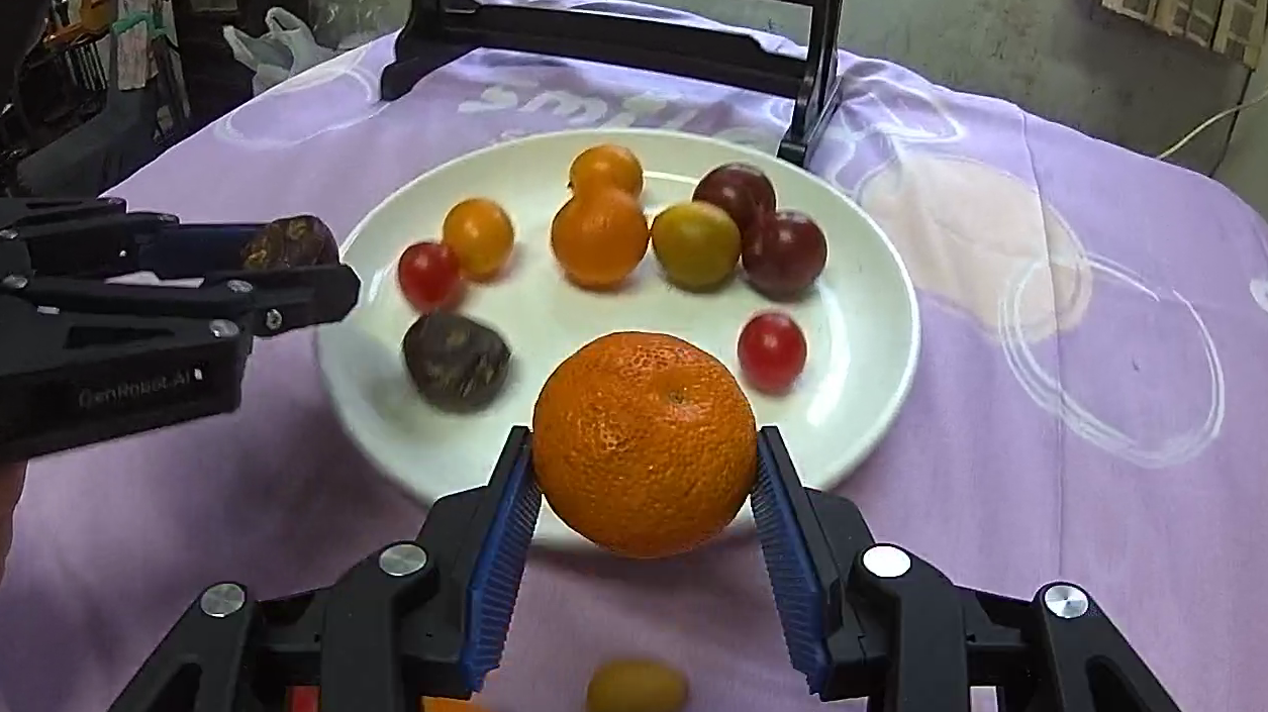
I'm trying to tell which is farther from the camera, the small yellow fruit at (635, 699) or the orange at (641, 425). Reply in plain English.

Between the orange at (641, 425) and the small yellow fruit at (635, 699), the one that lies farther from the camera is the small yellow fruit.

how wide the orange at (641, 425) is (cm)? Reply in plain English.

A grasp on the orange at (641, 425) requires a jaw opening of about 4.1 centimetres.

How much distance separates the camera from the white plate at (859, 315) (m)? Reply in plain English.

Measured from the camera, the white plate at (859, 315) is 0.264 metres away.

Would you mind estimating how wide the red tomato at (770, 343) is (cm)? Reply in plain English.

A gripper closing on the red tomato at (770, 343) needs an opening of about 2.6 centimetres.

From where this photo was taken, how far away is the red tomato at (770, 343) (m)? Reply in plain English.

From the lens, the red tomato at (770, 343) is about 0.231 metres away.

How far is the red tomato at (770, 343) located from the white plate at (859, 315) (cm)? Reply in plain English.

The 3D distance between the red tomato at (770, 343) and the white plate at (859, 315) comes to 5.9 centimetres.

